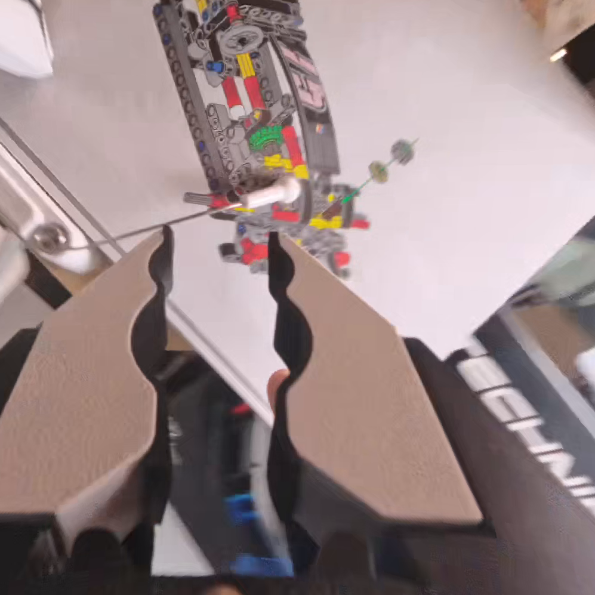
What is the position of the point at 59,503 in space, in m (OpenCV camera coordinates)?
(-0.032, 0.027, 0.060)

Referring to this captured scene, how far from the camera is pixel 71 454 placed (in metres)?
0.067

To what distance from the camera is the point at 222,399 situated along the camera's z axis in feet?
1.036

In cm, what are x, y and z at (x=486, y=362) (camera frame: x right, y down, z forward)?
(9.4, 3.3, 27.2)

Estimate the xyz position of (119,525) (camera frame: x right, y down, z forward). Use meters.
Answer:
(-0.027, 0.033, 0.069)

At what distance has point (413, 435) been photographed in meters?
0.078

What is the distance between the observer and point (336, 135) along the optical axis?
18.8 cm

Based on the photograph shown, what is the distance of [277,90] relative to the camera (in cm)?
17.8

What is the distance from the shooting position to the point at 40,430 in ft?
0.227

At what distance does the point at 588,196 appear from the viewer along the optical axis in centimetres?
22.0

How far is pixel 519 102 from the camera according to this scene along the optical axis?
0.208m

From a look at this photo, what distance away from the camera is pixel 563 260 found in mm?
291
